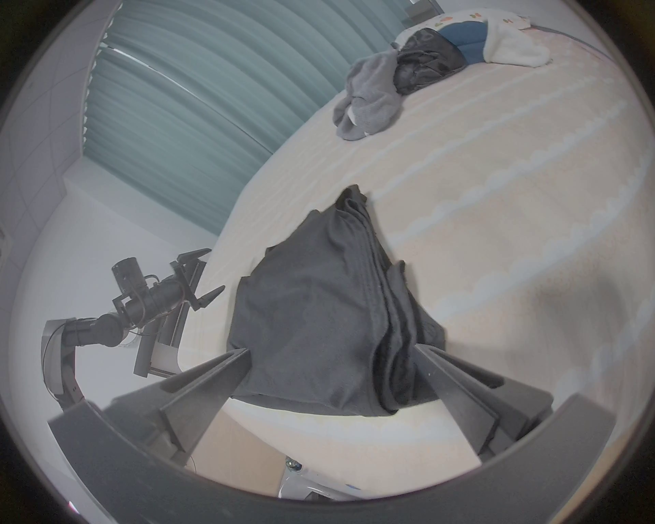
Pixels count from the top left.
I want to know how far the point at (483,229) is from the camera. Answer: About 4.2 inches.
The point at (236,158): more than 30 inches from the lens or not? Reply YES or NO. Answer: YES.
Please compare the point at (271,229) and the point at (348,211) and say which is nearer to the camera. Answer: Going with the point at (348,211).
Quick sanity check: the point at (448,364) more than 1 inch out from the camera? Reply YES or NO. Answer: YES.
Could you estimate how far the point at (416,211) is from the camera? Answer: Close to 6.1 inches.
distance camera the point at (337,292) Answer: Its depth is about 6.4 inches.
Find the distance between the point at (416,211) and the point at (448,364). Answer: Roughly 5.3 inches.
